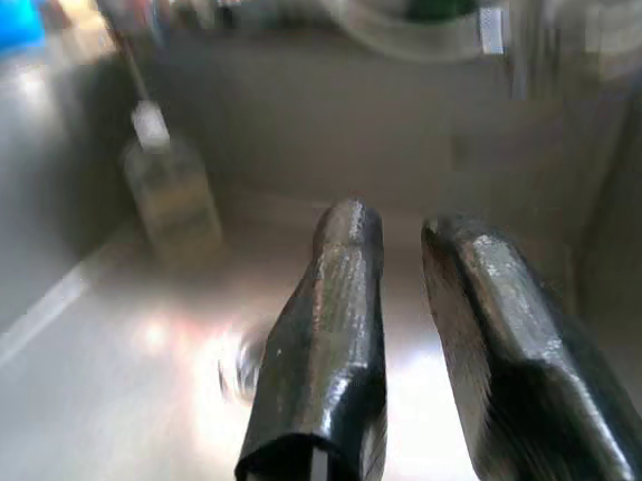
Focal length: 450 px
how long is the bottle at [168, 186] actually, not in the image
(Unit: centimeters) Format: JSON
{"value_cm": 19.5}
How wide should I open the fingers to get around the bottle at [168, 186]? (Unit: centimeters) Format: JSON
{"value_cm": 7.9}
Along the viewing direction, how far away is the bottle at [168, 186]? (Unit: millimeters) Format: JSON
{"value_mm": 465}
